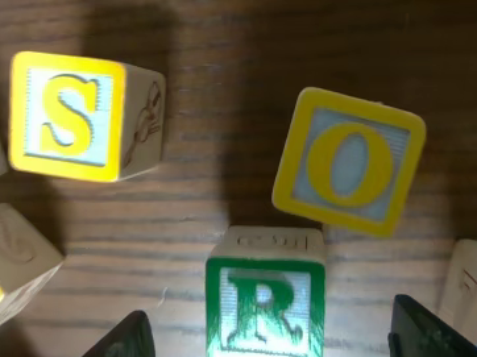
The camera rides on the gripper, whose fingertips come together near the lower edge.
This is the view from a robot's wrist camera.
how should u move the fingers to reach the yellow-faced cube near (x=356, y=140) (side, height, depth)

Right 2.2 centimeters, up 4.0 centimeters and forward 2.2 centimeters.

